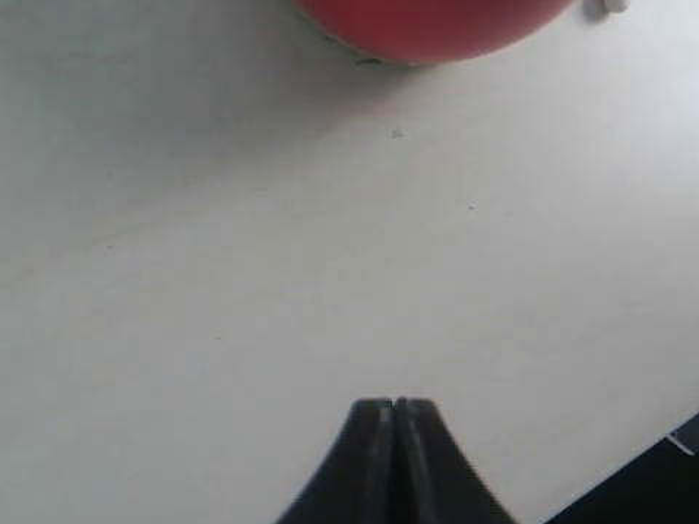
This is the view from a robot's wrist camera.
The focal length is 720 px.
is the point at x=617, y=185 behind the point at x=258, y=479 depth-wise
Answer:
yes
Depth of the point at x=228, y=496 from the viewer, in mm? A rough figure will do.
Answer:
289 mm
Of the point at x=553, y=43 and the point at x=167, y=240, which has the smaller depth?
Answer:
the point at x=167, y=240
